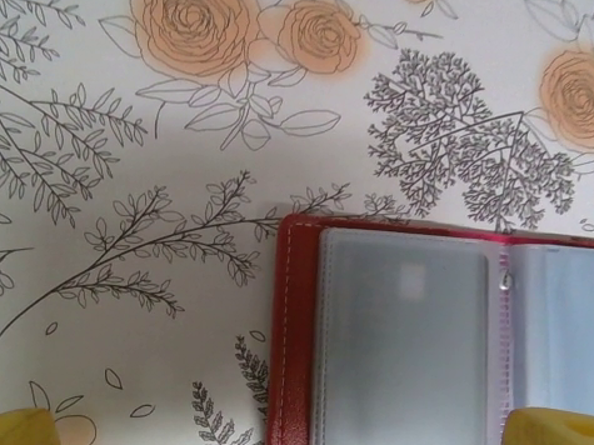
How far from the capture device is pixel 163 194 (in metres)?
0.15

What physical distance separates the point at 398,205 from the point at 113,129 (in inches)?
3.68

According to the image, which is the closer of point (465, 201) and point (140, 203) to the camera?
point (140, 203)

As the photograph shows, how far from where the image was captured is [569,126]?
0.19m

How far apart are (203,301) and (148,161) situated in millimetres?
45

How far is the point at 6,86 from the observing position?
0.14m

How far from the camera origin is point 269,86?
160 millimetres

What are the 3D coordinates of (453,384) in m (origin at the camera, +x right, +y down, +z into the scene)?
(0.050, 0.051, 0.152)

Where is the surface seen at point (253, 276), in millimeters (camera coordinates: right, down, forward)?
(-13, 17, 149)

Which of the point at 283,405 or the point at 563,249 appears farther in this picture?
the point at 563,249

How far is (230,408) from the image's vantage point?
0.462 ft

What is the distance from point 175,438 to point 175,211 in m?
0.07

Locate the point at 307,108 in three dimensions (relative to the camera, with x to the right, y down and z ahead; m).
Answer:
(0.003, -0.037, 0.162)

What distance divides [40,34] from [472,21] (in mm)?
146

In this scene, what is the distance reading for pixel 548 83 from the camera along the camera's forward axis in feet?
0.61

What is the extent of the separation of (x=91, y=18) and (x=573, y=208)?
0.18 m

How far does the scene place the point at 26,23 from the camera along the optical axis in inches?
5.68

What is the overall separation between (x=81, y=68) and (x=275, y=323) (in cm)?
9.6

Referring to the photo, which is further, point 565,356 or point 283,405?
point 565,356

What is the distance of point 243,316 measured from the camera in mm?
146

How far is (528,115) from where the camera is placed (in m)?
0.18
